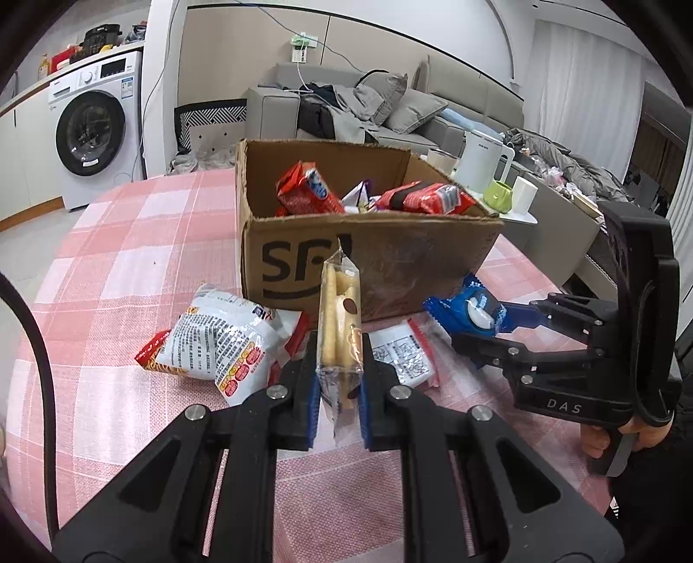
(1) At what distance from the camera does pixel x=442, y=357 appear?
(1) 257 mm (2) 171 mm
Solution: 1
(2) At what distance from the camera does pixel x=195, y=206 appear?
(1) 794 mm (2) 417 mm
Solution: 2
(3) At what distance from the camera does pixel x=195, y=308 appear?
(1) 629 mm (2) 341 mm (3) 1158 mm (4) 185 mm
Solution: 4
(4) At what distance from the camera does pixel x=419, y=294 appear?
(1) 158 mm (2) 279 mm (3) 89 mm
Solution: 2
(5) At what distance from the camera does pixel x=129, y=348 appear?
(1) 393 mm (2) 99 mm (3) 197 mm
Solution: 3
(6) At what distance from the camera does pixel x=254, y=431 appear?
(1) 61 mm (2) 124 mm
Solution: 1
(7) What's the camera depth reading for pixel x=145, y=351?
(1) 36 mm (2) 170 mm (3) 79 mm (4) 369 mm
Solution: 2
